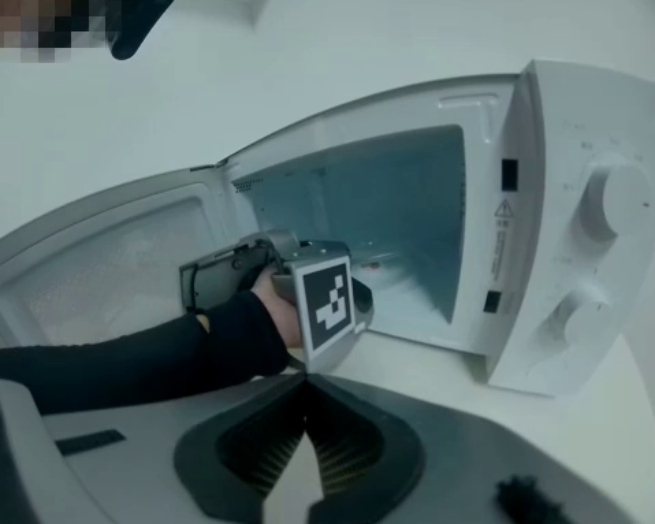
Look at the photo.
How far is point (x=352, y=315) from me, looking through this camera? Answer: 13.7 centimeters
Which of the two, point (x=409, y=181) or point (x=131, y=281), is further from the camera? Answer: Point (x=409, y=181)
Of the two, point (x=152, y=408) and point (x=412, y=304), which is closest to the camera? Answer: Point (x=152, y=408)
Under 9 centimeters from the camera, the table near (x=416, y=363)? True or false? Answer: False
